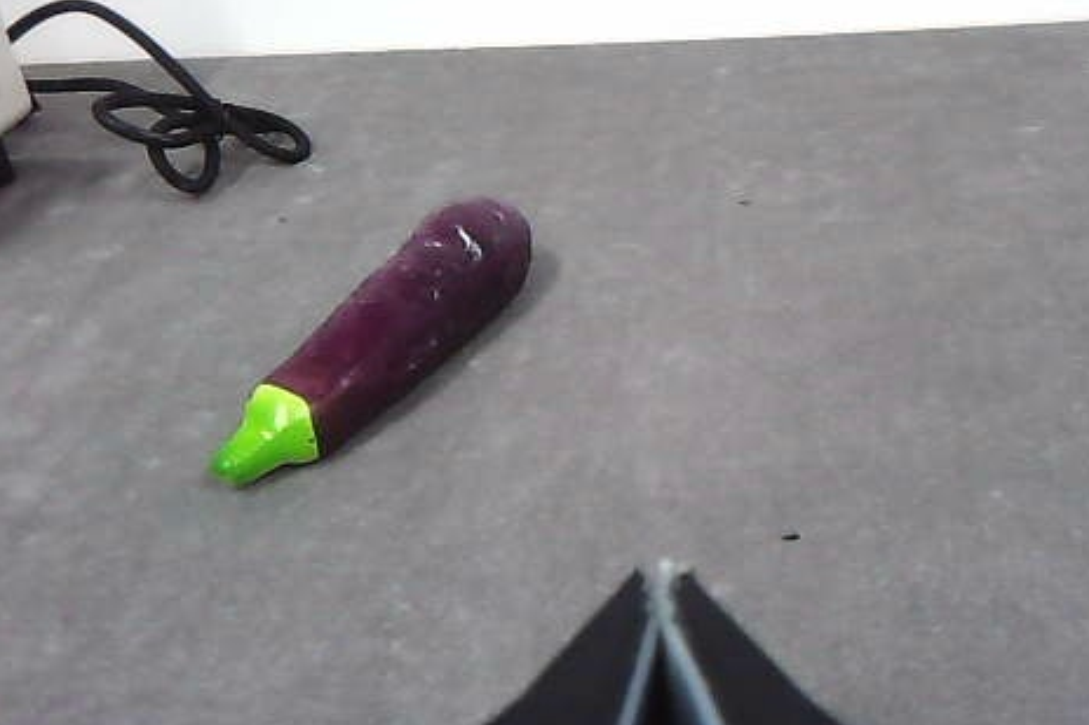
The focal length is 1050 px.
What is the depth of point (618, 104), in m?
0.639
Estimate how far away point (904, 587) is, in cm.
29.3
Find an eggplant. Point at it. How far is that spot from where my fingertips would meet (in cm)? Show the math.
Where the fingertips would meet: at (668, 594), depth ≈ 13.4 cm
Eggplant: at (454, 275), depth ≈ 38.8 cm
Forward = object depth - fingertip depth = 38.8 - 13.4 = 25.4 cm
Right of the fingertips ≈ -7.9 cm
Down from the fingertips ≈ -6.8 cm
Total distance = sqrt(forward^2 + right^2 + down^2) = sqrt(25.4^2 + (-7.9)^2 + (-6.8)^2) = 27.5 cm
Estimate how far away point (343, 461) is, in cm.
34.9
